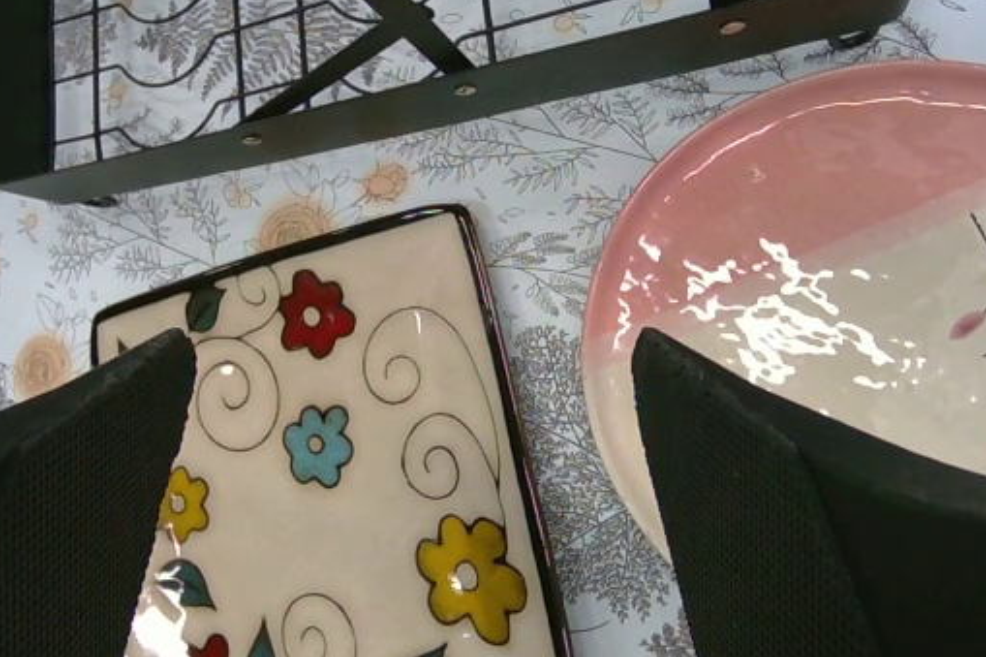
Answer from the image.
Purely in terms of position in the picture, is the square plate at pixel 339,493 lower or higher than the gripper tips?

The square plate at pixel 339,493 is lower in the picture.

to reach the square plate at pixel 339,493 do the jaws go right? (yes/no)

No

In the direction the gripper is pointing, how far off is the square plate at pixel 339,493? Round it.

I'd say 5 cm.

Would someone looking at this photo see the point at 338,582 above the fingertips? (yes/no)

No.

